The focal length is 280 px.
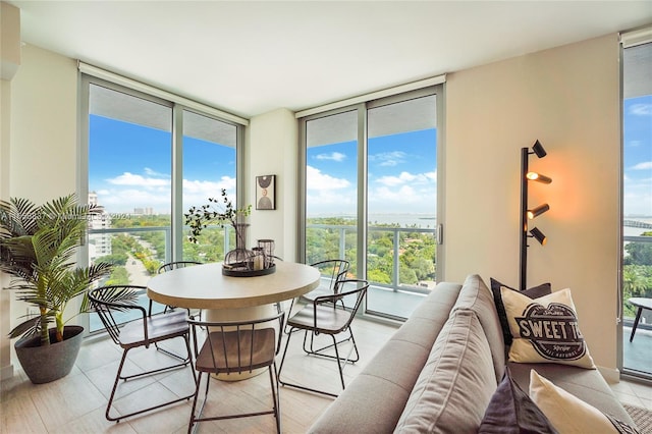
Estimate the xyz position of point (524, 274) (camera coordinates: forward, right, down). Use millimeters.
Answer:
(2289, 1639, 476)

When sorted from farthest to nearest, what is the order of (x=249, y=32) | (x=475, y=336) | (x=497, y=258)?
(x=497, y=258)
(x=249, y=32)
(x=475, y=336)

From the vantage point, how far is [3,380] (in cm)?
208

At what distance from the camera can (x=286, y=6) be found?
1889 millimetres

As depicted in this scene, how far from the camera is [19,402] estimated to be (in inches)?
72.7

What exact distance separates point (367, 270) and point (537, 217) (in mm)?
1839

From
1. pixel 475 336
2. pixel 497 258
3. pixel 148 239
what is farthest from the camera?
pixel 148 239

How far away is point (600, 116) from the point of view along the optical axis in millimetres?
2170

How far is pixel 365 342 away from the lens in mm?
2768

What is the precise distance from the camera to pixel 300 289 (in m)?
1.85

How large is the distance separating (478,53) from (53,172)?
153 inches

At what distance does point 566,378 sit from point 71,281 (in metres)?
3.25

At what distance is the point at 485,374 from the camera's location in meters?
0.92

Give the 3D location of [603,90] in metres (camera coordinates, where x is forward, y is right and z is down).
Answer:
(2.16, 2.17, -0.99)

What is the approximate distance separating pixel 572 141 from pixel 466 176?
0.82 metres

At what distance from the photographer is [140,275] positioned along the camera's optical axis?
10.5 feet

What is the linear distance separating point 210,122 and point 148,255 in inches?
76.3

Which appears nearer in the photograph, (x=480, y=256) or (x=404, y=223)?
(x=480, y=256)

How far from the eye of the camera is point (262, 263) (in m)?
2.30

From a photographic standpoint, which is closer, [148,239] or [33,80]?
[33,80]

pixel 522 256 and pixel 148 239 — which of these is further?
pixel 148 239

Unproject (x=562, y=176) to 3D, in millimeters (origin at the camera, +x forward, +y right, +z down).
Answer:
(2316, 1982, -337)

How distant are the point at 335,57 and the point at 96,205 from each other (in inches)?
105
